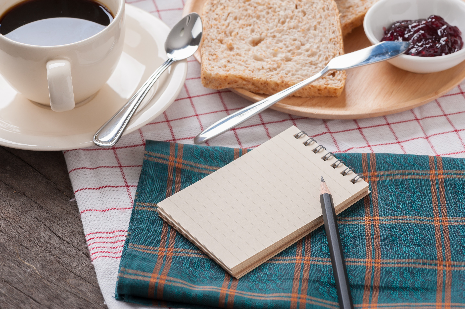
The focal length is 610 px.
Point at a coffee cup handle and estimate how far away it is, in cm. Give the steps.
Location: (60, 85)
Edge pixels: (57, 59), (63, 111)
Apparent span = √((63 − 57)² + (111 − 59)²) = 52 px
Real span ≈ 3.3 cm
Depth = focal length × real span / apparent span = 610 × 3.3 / 52 = 38.7 cm
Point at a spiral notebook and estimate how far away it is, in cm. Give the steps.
Location: (262, 200)
Edge pixels: (182, 233), (349, 166)
Apparent span = √((349 − 182)² + (233 − 166)²) = 180 px
Real span ≈ 11.6 cm
Depth = focal length × real span / apparent span = 610 × 11.6 / 180 = 39.3 cm
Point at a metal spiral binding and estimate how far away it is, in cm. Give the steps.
Location: (329, 156)
Edge pixels: (295, 134), (359, 179)
Apparent span = √((359 − 295)² + (179 − 134)²) = 78 px
Real span ≈ 5.3 cm
Depth = focal length × real span / apparent span = 610 × 5.3 / 78 = 41.4 cm
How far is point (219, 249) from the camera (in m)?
0.37
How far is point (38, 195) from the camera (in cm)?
40.8
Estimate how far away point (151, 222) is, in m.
0.39
